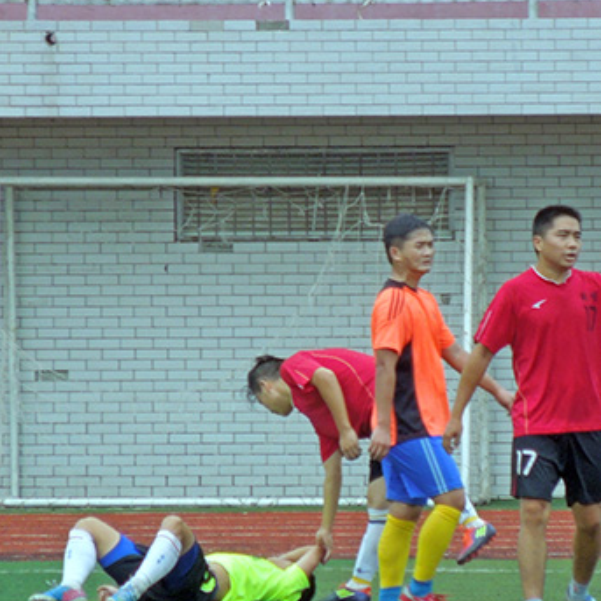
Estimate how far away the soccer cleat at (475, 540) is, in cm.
6120.0
